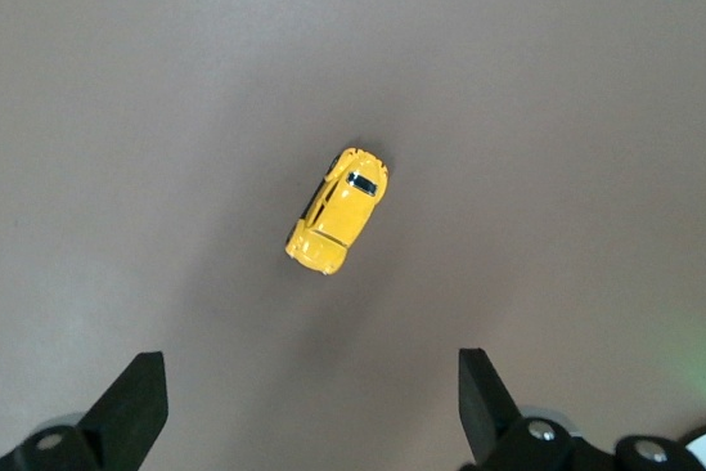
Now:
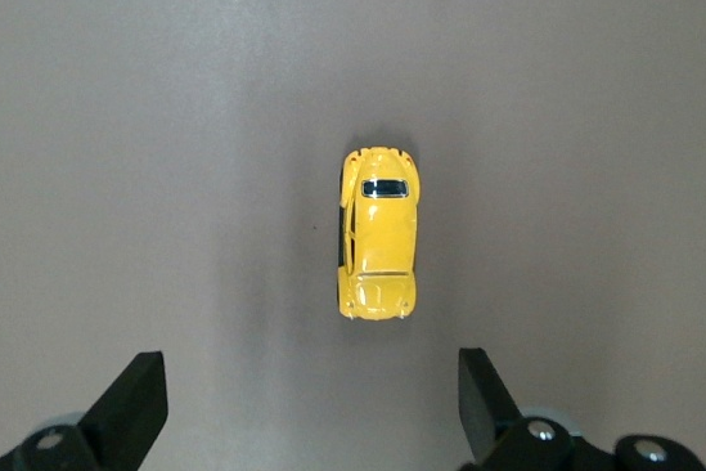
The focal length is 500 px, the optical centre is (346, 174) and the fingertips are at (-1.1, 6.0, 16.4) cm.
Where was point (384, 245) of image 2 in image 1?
[341, 219]
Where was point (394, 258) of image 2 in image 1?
[343, 231]
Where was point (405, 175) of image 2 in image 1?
[378, 181]
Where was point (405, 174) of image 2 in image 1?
[379, 181]
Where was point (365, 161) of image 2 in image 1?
[358, 159]
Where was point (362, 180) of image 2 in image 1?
[349, 170]
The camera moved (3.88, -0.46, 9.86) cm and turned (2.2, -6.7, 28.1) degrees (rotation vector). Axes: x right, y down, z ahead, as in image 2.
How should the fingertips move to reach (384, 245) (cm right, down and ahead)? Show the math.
In image 1: (341, 219)
Lens distortion: small
Without the rotation = (341, 219) rotated by (-2.2, 6.7, -28.1) degrees = (424, 221)
Parallax in x = 424 - 384 = 40 px
Pixels from centre = 424 - 346 = 78 px
Depth = (focal length * move right - pixels from centre * move ahead) / parallax = (500 * 3.88 - 78 * 9.86) / 40 = (1940 - 769.08) / 40 = 1170.92 / 40 = 29.3 cm
Right of the camera = (x - centre x) * depth / focal length = (384 - 346) * 29.3 / 500 = 2.2 cm
Down from the camera = (y - centre y) * depth / focal length = (245 - 174) * 29.3 / 500 = 4.2 cm
Offset = (right, down, depth) - fingertips = (2.2, 4.2, 29.3) - (-1.1, 6.0, 16.4) = (3.3, -1.8, 12.9) cm
Between the fingers? no
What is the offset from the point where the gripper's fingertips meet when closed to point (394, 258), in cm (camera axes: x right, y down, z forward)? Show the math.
In image 1: (343, 231)
Lens distortion: small
Without the rotation = (343, 231) rotated by (-2.2, 6.7, -28.1) degrees = (432, 231)
Parallax in x = 432 - 394 = 38 px
Pixels from centre = 432 - 346 = 86 px
Depth = (focal length * move right - pixels from centre * move ahead) / parallax = (500 * 3.88 - 86 * 9.86) / 38 = (1940 - 847.96) / 38 = 1092.04 / 38 = 28.7 cm
Right of the camera = (x - centre x) * depth / focal length = (394 - 346) * 28.7 / 500 = 2.8 cm
Down from the camera = (y - centre y) * depth / focal length = (258 - 174) * 28.7 / 500 = 4.8 cm
Offset = (right, down, depth) - fingertips = (2.8, 4.8, 28.7) - (-1.1, 6.0, 16.4) = (3.9, -1.2, 12.3) cm
Between the fingers? no
